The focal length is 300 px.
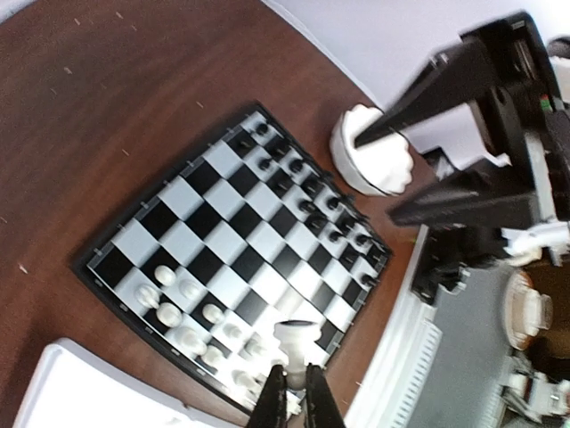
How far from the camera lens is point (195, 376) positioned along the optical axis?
0.825 ft

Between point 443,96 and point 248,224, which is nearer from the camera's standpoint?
point 443,96

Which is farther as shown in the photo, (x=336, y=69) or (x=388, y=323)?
(x=336, y=69)

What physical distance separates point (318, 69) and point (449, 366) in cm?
56.4

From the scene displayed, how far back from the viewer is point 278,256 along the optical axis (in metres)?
0.32

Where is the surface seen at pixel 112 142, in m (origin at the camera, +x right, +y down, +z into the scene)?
(-0.190, -0.084, 0.269)

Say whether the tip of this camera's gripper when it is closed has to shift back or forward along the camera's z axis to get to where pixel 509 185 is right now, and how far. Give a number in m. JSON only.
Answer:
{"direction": "forward", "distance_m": 0.031}

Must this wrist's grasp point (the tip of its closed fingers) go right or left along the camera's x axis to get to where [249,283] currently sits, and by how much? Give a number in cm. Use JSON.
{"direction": "left", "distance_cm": 4.5}

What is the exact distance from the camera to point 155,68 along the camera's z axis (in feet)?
1.01

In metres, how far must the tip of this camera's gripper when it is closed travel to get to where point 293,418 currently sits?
0.27

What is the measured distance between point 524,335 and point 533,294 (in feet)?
0.36

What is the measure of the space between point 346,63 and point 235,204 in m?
0.38

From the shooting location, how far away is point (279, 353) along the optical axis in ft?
0.98

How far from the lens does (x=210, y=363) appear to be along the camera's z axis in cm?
25.9

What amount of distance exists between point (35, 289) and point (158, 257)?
133 millimetres

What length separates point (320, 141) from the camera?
1.332 feet

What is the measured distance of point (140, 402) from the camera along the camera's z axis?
0.749ft

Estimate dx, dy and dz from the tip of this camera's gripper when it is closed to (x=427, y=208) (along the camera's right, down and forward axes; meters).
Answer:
(0.071, -0.061, 0.056)

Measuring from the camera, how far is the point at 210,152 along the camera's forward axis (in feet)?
1.01

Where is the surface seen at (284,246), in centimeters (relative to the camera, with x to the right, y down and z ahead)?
(-0.9, 2.6, 32.8)

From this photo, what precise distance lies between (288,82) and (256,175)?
0.557ft

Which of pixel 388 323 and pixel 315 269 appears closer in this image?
pixel 315 269

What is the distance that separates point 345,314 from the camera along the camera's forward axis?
1.148 ft

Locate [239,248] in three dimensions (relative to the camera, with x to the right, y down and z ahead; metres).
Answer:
(-0.055, 0.026, 0.302)

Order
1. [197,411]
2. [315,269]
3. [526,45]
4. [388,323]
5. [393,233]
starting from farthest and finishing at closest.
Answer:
[393,233]
[388,323]
[315,269]
[197,411]
[526,45]

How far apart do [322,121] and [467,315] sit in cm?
45.7

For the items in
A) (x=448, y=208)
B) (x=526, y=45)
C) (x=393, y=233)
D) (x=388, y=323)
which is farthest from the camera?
(x=393, y=233)
